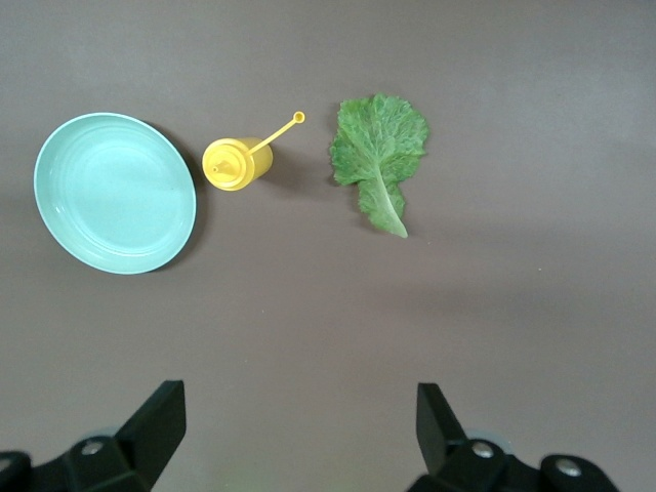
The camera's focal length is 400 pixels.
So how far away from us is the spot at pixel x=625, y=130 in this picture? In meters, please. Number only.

0.475

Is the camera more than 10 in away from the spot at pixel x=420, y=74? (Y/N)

Y

